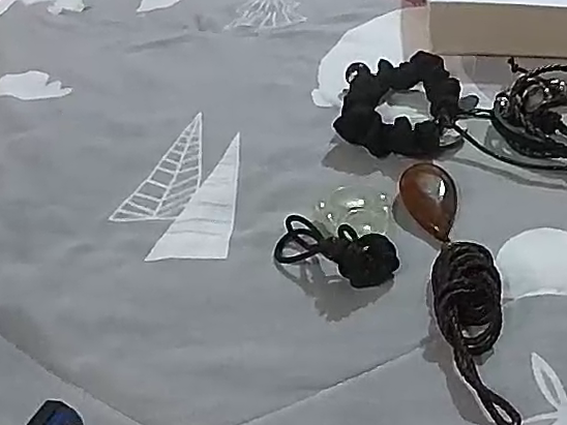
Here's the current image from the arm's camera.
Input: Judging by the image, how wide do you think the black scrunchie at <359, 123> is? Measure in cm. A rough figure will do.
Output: Approximately 6 centimetres
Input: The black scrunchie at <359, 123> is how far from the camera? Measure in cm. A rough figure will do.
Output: Approximately 29 centimetres
